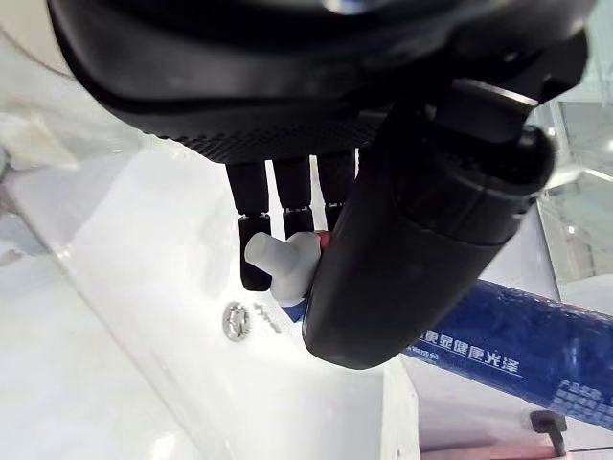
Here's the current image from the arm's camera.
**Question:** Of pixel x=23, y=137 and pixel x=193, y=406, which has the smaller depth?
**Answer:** pixel x=23, y=137

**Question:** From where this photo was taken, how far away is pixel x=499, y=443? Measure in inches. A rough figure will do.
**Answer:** 23 inches

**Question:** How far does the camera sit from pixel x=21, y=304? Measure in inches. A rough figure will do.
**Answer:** 6 inches

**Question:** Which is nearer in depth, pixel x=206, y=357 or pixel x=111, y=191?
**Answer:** pixel x=111, y=191

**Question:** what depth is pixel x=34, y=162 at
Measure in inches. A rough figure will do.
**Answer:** 7 inches

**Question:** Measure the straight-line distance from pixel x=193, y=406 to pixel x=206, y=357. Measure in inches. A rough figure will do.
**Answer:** 2 inches

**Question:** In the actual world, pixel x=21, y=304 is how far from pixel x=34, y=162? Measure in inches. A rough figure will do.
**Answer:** 3 inches

